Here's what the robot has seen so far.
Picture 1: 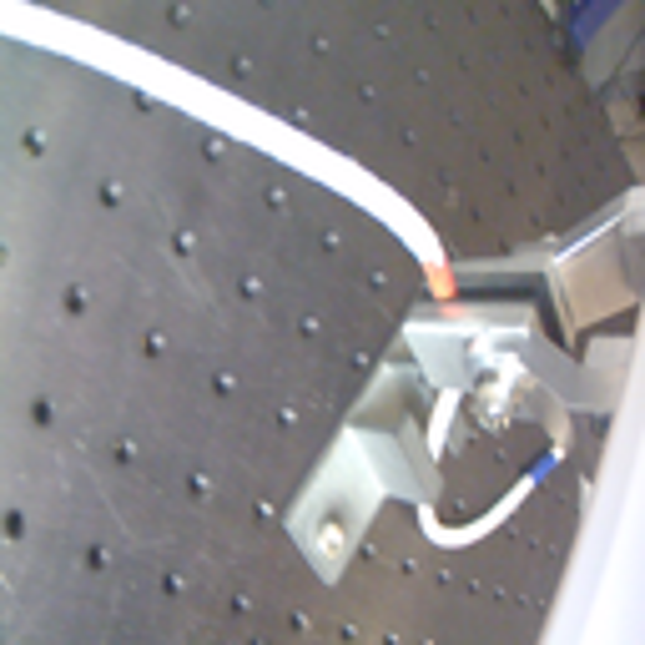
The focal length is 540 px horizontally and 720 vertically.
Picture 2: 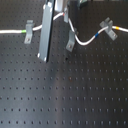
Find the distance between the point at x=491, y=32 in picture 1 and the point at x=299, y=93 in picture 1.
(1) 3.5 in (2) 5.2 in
2

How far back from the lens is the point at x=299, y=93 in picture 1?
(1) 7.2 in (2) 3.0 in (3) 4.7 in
1

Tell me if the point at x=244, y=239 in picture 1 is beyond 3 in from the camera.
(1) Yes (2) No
1

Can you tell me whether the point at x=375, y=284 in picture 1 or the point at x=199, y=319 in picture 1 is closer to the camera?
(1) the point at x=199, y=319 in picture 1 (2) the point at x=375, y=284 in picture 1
1

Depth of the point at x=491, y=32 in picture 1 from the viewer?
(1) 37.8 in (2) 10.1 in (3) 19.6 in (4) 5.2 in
2

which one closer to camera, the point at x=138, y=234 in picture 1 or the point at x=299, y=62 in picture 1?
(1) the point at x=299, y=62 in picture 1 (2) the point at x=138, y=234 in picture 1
2

